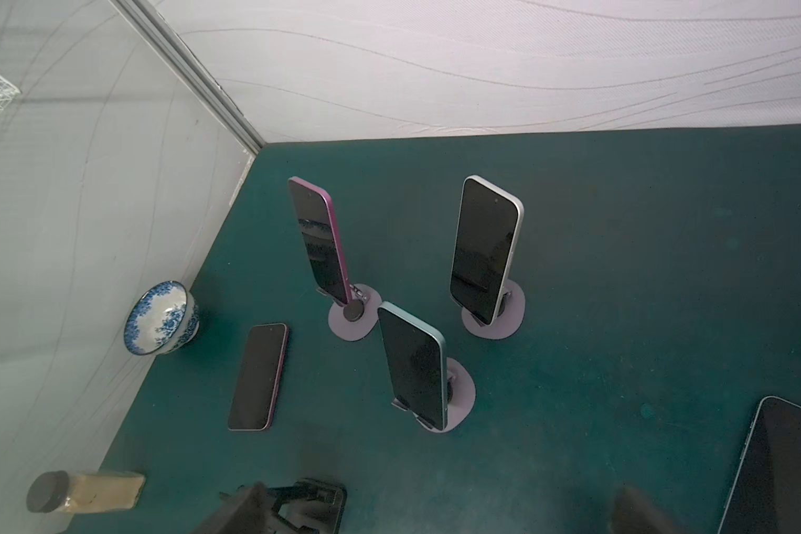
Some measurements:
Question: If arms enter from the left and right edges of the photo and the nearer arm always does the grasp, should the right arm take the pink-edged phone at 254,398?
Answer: no

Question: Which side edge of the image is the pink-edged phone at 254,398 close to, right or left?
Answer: left

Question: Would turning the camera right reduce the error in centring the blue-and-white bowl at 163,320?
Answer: no

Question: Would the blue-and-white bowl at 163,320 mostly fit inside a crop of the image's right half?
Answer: no

